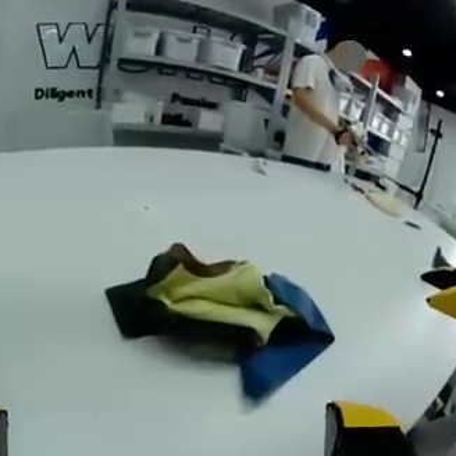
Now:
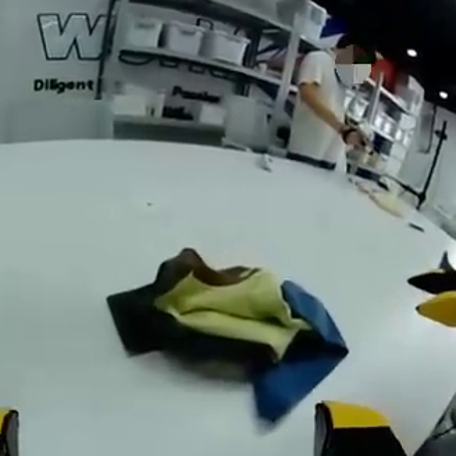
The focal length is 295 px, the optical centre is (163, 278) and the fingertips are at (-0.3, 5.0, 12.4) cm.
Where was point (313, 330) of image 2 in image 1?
[297, 317]
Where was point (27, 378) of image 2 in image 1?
[26, 369]
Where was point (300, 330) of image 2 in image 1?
[284, 316]
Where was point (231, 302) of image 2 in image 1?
[219, 291]
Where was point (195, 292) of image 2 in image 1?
[185, 283]
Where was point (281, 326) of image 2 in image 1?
[265, 311]
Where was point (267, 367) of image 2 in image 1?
[252, 350]
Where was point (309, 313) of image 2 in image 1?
[292, 301]
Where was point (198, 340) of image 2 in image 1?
[190, 326]
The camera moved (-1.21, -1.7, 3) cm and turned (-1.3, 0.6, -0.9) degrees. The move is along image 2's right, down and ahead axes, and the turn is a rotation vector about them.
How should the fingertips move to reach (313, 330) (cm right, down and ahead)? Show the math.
Same point in image 1: (297, 317)
Lens distortion: too large to triangulate
Depth ≈ 29.7 cm
Right of the camera ≈ 16.8 cm
Down from the camera ≈ 5.8 cm
From the fingertips = (right, down, depth) − fingertips = (16.8, 5.8, 29.7) − (-0.3, 5.0, 12.4) = (17.1, 0.8, 17.3) cm
Would closing now pinch that exact spot? no
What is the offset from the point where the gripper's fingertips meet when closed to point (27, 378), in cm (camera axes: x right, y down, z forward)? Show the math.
Same point in image 1: (26, 369)
Lens distortion: too large to triangulate
Depth ≈ 24.3 cm
Right of the camera ≈ -12.7 cm
Down from the camera ≈ 9.4 cm
From the fingertips = (right, down, depth) − fingertips = (-12.7, 9.4, 24.3) − (-0.3, 5.0, 12.4) = (-12.4, 4.4, 11.9) cm
Would closing now pinch that exact spot? no
